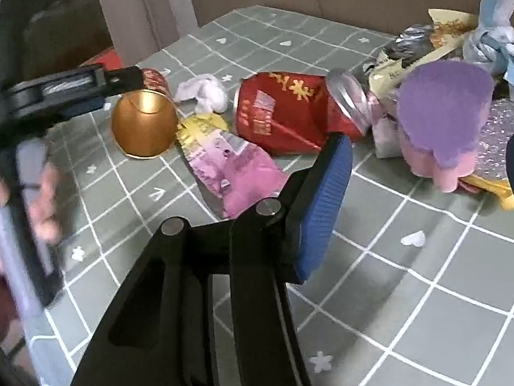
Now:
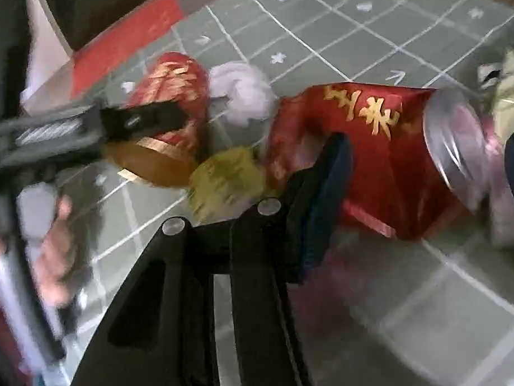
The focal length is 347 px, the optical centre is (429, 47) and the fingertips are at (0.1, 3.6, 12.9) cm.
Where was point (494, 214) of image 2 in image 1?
[375, 137]
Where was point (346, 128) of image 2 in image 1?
[282, 94]
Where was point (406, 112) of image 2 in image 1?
[318, 88]
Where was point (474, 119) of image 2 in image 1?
[356, 81]
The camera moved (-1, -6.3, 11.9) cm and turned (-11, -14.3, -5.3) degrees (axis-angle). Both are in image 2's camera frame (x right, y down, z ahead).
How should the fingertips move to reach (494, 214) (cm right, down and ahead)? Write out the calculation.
Match in image 1: (375, 137)
Lens distortion: too large to triangulate
Depth by eye ≈ 15.3 cm
Right of the camera ≈ 3.2 cm
Down from the camera ≈ 8.1 cm
From the fingertips = (right, down, depth) - fingertips = (3.2, 8.1, 15.3) - (0.1, 3.6, 12.9) = (3.1, 4.5, 2.4) cm
Between the fingers? no
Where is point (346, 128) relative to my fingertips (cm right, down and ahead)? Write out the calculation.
Match in image 1: (282, 94)
Lens distortion: significant, but it mostly cancels in the depth
Without the rotation = (282, 94) rotated by (11, 14.3, 5.3) degrees = (376, 17)
Disparity in y = 17 - 128 = -111 px
Pixels from centre = 17 - 47 = -30 px
Depth = (focal length * move down - pixels from centre * move ahead) / disparity = (347 * (-6.3) - (-30) * 11.9) / (-111) = (-2186.1 - (-357)) / (-111) = -1829.1 / (-111) = 16.5 cm
Right of the camera ≈ -4.1 cm
Down from the camera ≈ 4.0 cm
From the fingertips = (right, down, depth) - fingertips = (-4.1, 4.0, 16.5) - (0.1, 3.6, 12.9) = (-4.2, 0.4, 3.6) cm
Between the fingers? no
